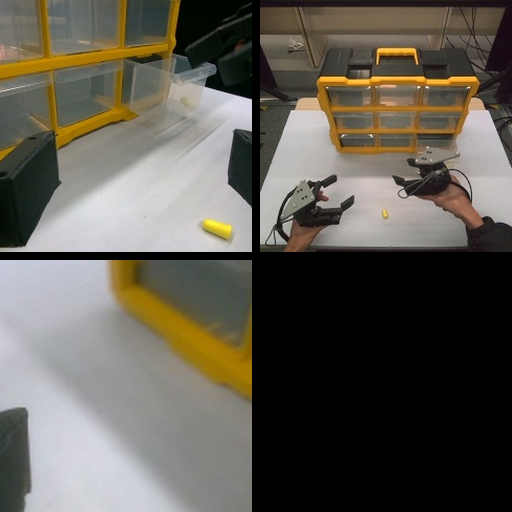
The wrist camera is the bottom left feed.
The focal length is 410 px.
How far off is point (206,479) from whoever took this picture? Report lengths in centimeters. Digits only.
24.4
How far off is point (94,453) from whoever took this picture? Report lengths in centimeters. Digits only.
25.8
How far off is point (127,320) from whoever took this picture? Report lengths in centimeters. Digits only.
34.7
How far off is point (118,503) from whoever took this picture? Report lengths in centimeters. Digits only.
23.4
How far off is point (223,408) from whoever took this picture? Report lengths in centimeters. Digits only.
28.1
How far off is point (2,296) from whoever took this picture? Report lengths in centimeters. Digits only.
37.6
